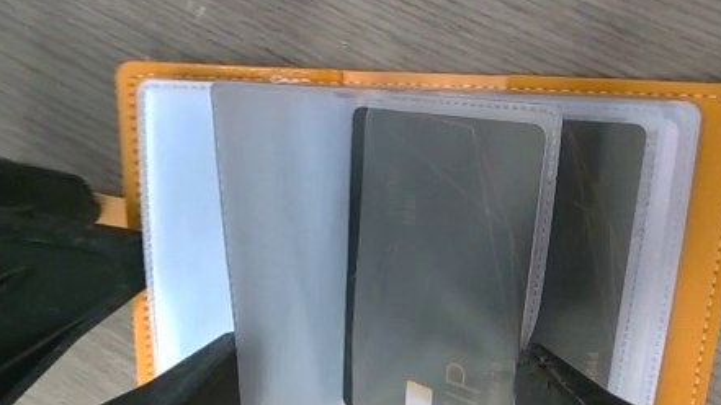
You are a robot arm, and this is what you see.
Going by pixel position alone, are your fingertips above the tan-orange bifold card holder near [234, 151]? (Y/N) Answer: N.
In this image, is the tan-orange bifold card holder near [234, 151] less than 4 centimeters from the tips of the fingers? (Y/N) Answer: N.
